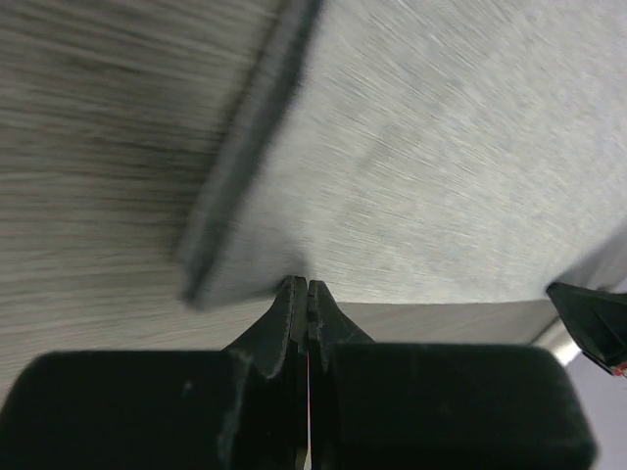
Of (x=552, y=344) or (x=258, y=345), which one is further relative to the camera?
(x=552, y=344)

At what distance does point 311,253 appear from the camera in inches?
5.97

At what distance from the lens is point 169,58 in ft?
0.273

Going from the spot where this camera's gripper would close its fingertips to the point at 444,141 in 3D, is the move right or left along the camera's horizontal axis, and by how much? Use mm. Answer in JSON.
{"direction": "right", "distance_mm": 54}

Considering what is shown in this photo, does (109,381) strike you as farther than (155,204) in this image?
No

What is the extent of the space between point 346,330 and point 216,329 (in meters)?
0.080

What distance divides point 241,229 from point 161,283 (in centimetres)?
3.1

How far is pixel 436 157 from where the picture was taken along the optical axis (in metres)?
0.155

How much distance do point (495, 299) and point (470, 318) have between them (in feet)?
0.087

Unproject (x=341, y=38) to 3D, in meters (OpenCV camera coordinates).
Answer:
(0.007, -0.052, 0.100)

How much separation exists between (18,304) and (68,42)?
0.230 feet

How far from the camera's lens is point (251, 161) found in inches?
4.32

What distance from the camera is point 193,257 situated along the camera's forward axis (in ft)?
0.399

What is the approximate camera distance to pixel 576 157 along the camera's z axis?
0.736 feet

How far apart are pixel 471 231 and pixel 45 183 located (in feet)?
0.648

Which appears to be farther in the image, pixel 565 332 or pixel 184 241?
pixel 565 332

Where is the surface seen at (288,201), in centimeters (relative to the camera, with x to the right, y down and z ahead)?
(-0.9, -1.2, 12.7)

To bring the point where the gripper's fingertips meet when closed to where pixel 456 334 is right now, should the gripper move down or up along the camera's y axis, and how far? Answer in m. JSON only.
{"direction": "down", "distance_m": 0.065}

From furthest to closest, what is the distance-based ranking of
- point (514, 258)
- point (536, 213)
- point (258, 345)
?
point (514, 258) > point (536, 213) > point (258, 345)

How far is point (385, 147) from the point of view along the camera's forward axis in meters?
0.135

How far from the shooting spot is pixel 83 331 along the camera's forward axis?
0.119 metres

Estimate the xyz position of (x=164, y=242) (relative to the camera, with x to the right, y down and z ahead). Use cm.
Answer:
(-4.5, 0.2, 11.4)

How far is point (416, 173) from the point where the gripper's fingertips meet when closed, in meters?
0.063

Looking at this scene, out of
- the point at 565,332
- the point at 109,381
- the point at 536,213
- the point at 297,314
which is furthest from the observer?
the point at 565,332

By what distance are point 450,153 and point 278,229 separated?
0.079 m

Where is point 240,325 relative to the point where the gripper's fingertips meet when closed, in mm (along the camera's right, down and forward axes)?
(-27, 19, 11)

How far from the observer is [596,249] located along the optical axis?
39.8cm
